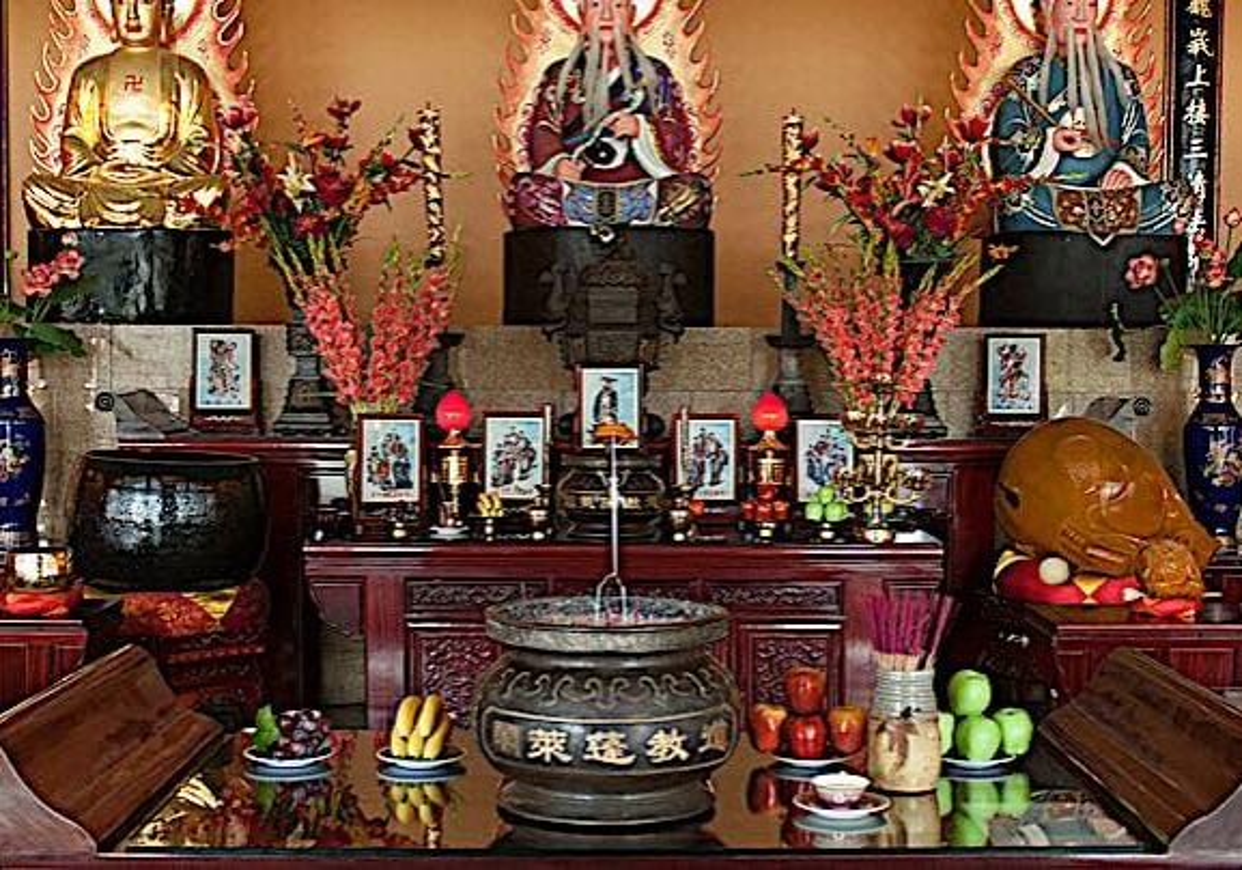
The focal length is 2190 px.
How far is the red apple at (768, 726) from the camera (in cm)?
282.4
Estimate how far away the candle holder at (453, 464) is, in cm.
501.6
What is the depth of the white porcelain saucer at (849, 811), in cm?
248.2
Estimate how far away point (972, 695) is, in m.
2.836
